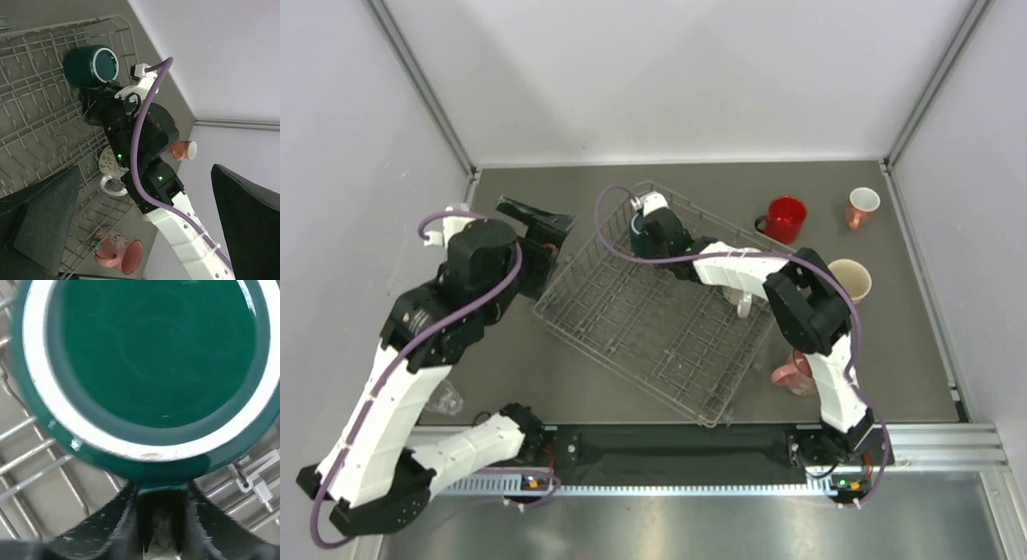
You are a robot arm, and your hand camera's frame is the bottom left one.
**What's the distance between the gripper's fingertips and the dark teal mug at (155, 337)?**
about 7 centimeters

